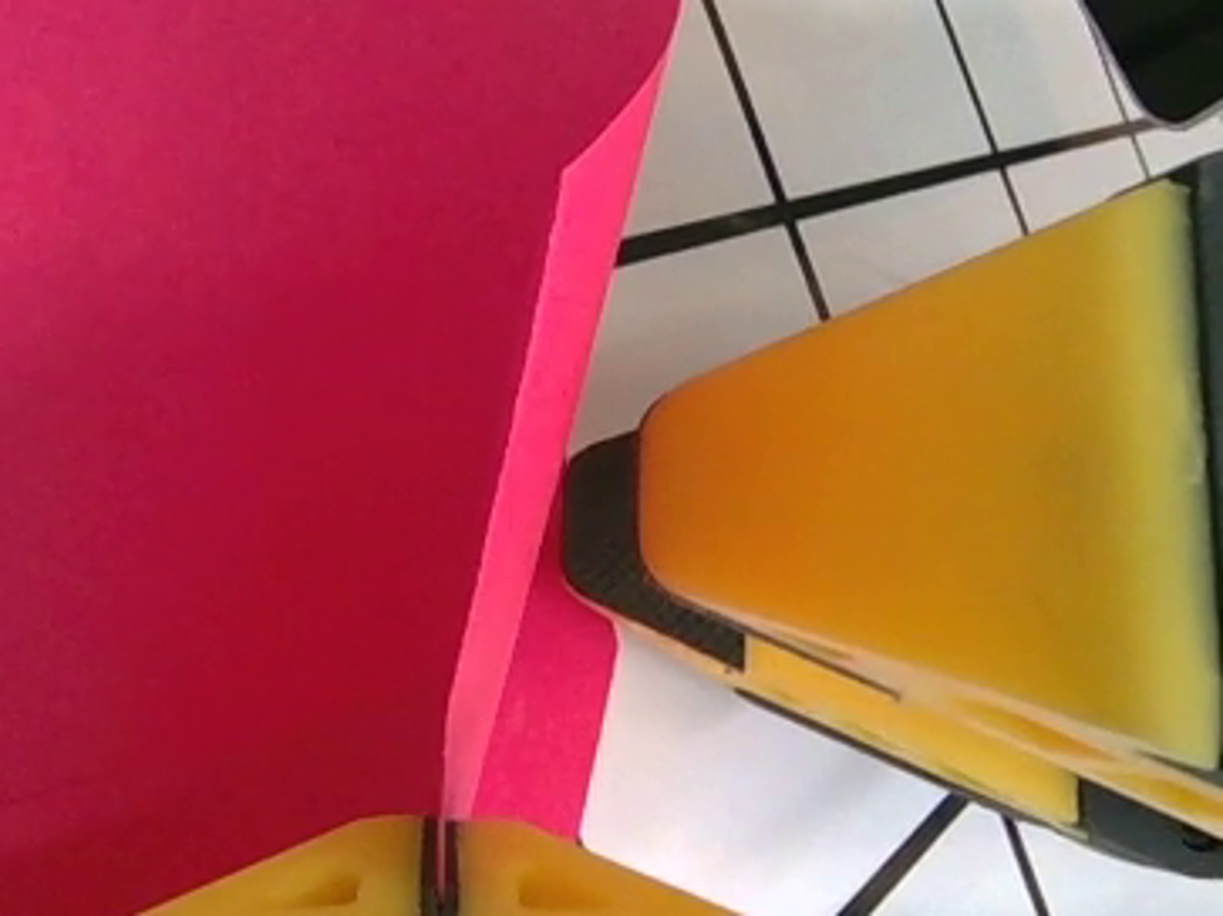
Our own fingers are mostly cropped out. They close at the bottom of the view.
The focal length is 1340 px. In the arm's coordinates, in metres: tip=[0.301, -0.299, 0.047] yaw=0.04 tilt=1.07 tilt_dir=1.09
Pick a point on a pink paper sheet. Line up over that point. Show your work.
Pink paper sheet: at (213, 170)
Spot straight below the gripper: (170, 897)
Offset right in the picture: about -0.003 m
Offset up in the picture: about 0.073 m
Picture right, in the arm's axes = (cos(yaw), sin(yaw)) = (cos(0.04), sin(0.04)) = (0.999, 0.040)
Picture up, in the arm's axes = (-sin(yaw), cos(yaw)) = (-0.040, 0.999)
Move = offset right * picture right + offset up * picture up = -0.003 * (0.999, 0.040) + 0.073 * (-0.040, 0.999) = (-0.006, 0.073) m
Target = tip + move = (0.301, -0.299) + (-0.006, 0.073) = (0.295, -0.226) m
Length of the move = sqrt((-0.006)^2 + 0.073^2) = 0.073 m
Already lined up (within 0.02 m)? 0.073 >= 0.02, so no
